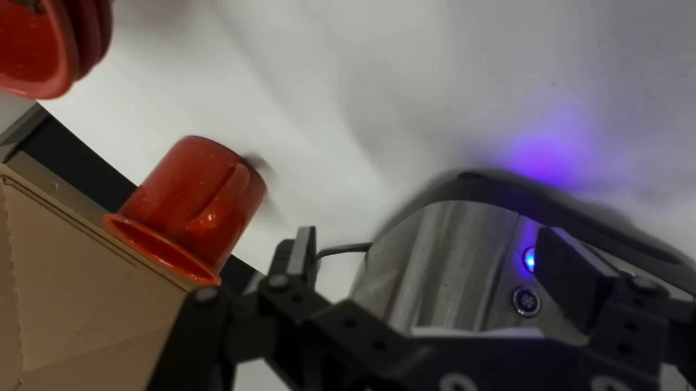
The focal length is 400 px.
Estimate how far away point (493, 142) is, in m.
0.179
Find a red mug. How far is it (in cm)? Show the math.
Pixel: (182, 219)
Opposite edges: (144, 180), (242, 232)
Span in pixels = √((242 − 144)² + (232 − 180)²) = 111 px
Actual span ≈ 7.5 cm
Depth = focal length × actual span / span in pixels = 400 × 7.5 / 111 = 27.0 cm
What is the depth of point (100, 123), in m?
0.357
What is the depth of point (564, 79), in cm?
14.2
